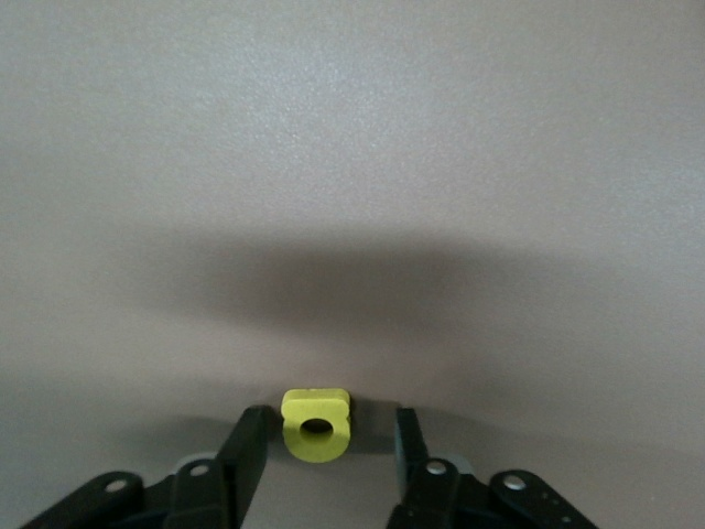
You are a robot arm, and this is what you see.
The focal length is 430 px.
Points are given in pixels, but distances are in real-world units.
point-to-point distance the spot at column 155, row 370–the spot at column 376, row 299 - 8.3 cm
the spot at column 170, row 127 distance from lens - 13.8 cm
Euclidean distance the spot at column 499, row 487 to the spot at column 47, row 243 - 15.9 cm
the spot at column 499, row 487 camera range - 10.5 cm
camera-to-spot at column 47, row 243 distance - 14.4 cm
